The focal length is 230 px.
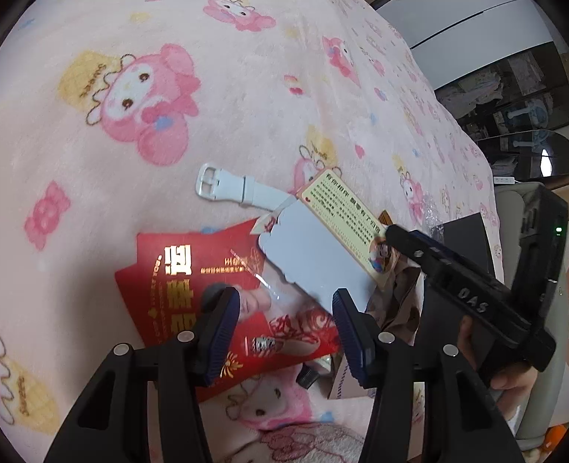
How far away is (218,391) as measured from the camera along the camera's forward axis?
0.10 metres

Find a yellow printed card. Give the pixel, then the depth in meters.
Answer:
(341,212), 0.175 meters

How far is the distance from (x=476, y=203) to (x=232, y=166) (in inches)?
39.84

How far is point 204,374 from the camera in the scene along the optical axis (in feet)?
0.20

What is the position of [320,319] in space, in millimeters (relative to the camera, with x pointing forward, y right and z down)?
(143, 24, 59)

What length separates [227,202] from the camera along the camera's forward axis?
0.424ft

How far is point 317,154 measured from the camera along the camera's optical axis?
0.18m

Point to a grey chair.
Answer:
[507, 201]

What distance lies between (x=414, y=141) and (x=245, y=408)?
0.46 m

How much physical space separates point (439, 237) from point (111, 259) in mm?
407

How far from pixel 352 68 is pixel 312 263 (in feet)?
0.89

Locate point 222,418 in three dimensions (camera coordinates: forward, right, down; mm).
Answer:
(96, -36, 108)

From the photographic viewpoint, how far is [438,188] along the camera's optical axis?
38.4 centimetres

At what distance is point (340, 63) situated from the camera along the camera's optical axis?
0.23 metres

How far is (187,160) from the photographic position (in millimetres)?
116

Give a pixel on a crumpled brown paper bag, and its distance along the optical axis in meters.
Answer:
[396, 297], 0.194 meters

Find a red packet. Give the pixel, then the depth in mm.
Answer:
[182,268], 106 mm

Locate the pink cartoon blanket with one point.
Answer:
(137, 179)

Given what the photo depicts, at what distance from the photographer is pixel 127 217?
93 millimetres

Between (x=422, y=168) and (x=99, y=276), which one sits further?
(x=422, y=168)

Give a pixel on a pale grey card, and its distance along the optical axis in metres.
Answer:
[308, 253], 0.151 metres

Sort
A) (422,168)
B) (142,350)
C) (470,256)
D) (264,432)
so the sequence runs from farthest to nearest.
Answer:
(422,168), (470,256), (264,432), (142,350)

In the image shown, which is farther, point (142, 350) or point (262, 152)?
point (262, 152)
